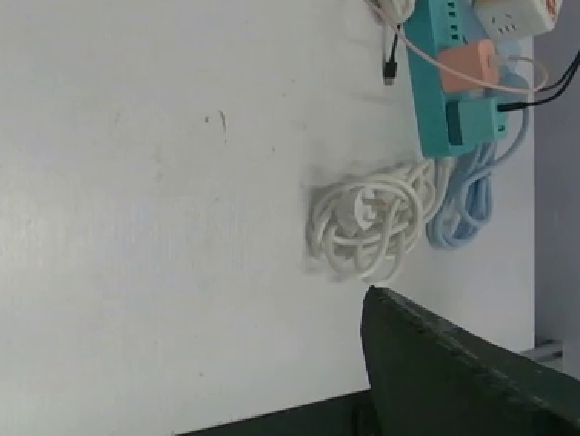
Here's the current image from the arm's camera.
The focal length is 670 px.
The camera depth at the spot at (351, 421) is 61.2 centimeters.
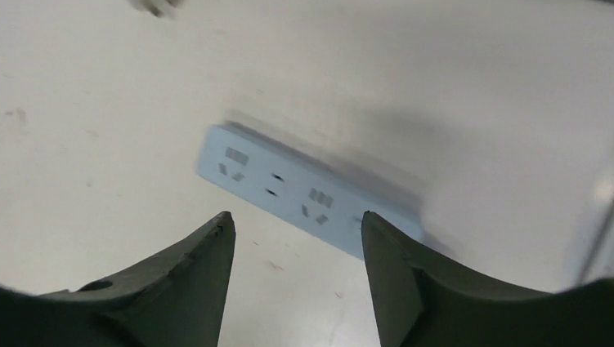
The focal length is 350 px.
The camera depth at the spot at (348, 269) is 28.3 centimeters.
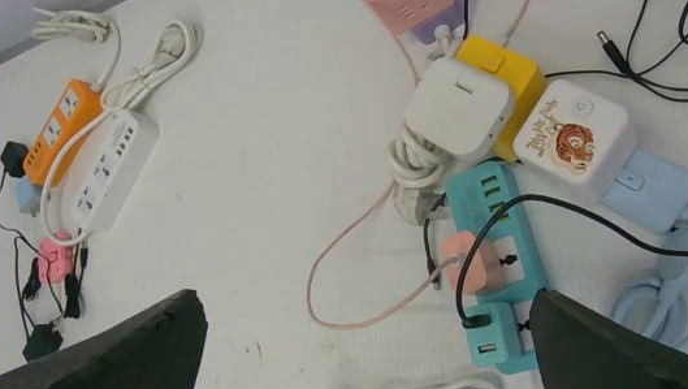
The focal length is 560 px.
The camera depth at the spot at (410, 260) is 48.0 centimeters.
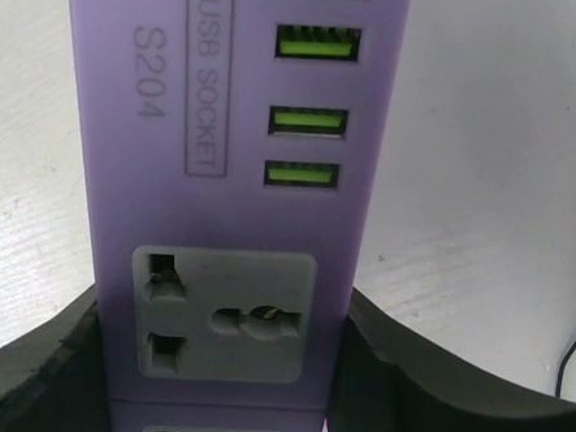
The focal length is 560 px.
The camera depth at the spot at (117, 191) is 9.5 centimeters.
